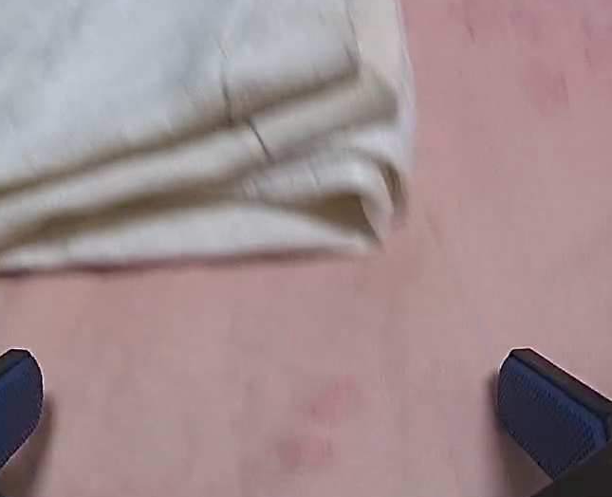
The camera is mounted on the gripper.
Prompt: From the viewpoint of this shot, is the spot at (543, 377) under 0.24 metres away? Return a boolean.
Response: true

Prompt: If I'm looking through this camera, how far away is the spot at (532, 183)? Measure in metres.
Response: Its depth is about 0.189 metres.

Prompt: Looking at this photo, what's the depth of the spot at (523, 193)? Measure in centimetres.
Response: Maybe 18.7 centimetres.

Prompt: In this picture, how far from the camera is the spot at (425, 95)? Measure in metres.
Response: Roughly 0.217 metres from the viewpoint.

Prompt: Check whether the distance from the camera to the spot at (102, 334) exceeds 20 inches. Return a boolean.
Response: false

